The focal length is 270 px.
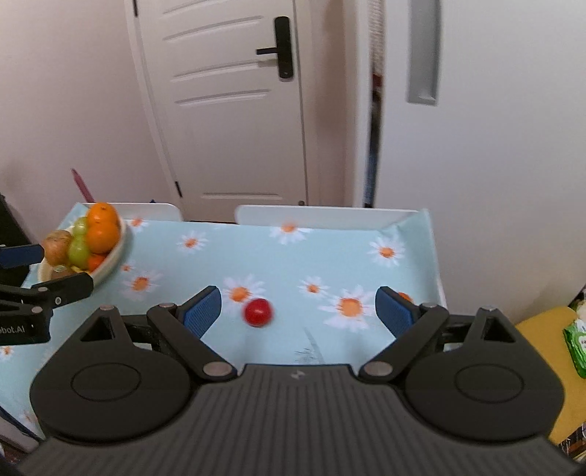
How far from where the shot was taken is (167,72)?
1.058m

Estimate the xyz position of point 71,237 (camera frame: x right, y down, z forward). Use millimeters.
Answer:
(-390, 22, 354)

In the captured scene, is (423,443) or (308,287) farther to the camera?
(308,287)

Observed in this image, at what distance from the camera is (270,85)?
1.069 metres

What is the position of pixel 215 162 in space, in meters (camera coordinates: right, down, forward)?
(-0.423, -0.325, 1.360)

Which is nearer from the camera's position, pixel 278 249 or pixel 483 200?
pixel 278 249

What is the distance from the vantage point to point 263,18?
2.864 ft

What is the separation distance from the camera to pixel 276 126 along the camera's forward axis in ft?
3.905

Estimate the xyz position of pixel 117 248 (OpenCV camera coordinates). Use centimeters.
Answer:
(-27.2, 3.7, 35.2)

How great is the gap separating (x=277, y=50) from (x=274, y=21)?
0.442 ft

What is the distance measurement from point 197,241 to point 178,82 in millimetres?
1072

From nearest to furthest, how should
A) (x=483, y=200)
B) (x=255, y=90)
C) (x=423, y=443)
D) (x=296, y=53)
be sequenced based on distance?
(x=423, y=443)
(x=483, y=200)
(x=296, y=53)
(x=255, y=90)

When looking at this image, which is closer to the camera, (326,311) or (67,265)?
(326,311)

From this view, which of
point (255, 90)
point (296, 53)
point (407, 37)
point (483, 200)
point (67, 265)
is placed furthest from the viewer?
point (255, 90)

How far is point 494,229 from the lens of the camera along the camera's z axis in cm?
44.5

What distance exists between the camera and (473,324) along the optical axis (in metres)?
0.071

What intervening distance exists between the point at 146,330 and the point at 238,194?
1440mm

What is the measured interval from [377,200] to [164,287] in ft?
1.170

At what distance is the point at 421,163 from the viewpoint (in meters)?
0.387

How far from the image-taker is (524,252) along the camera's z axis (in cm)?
47.3

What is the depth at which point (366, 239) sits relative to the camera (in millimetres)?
375

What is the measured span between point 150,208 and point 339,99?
36.46 inches

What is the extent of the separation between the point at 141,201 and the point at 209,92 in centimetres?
65.6
